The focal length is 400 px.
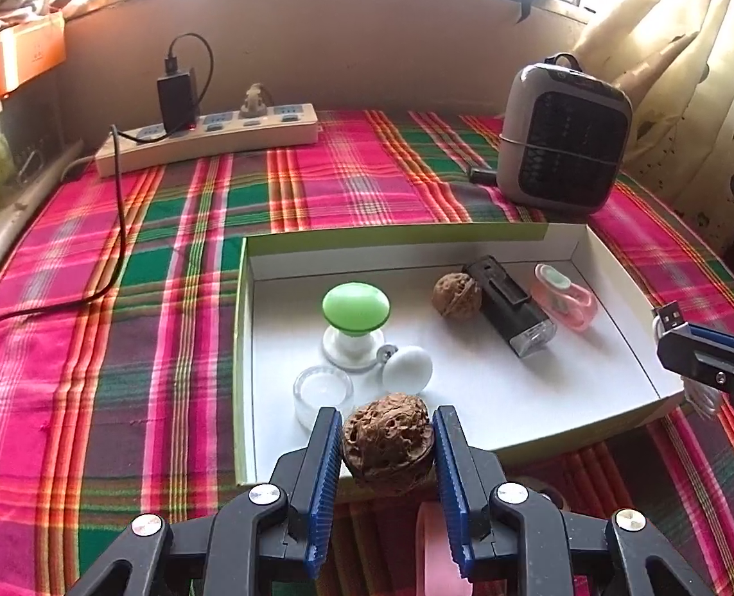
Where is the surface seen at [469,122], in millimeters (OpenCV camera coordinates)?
(142, -252, 511)

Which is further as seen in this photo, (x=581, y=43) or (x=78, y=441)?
(x=581, y=43)

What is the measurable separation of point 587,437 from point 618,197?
0.359 meters

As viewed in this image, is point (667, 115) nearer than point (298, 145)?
No

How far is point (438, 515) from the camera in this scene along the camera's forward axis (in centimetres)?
13.2

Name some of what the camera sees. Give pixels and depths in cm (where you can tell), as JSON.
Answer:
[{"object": "grey heater", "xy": [562, 130], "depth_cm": 28.0}, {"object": "plaid cloth", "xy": [129, 394], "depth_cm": 18.1}, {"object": "clear cap", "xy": [322, 392]}, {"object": "white box lid", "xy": [611, 271], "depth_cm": 23.7}, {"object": "white knob", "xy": [409, 367], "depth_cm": 17.8}, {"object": "green-capped knob", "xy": [355, 307], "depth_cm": 19.0}]

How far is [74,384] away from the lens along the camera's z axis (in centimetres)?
17.9

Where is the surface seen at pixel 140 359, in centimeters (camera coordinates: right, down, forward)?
(-13.0, 3.4, 19.8)

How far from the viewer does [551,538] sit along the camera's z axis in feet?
0.195

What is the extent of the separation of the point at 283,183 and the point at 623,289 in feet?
0.934

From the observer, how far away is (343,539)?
141 mm

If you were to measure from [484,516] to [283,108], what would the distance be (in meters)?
0.460

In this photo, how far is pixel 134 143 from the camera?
1.177 feet

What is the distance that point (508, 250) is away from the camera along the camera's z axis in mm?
263

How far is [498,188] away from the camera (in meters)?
0.357

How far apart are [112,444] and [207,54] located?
0.504m

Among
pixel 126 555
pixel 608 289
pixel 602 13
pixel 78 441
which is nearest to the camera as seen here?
pixel 126 555

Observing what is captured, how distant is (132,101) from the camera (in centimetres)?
44.7
